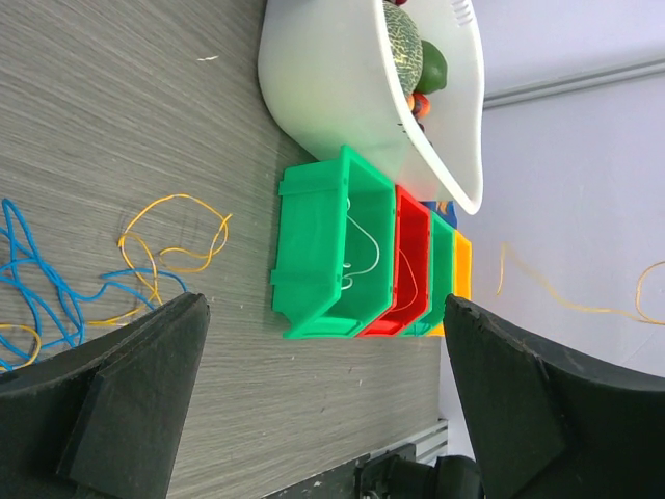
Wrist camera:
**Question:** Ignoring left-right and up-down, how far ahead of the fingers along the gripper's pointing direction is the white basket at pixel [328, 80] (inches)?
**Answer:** 9.5 in

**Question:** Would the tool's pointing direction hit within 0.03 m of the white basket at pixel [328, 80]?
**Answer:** No

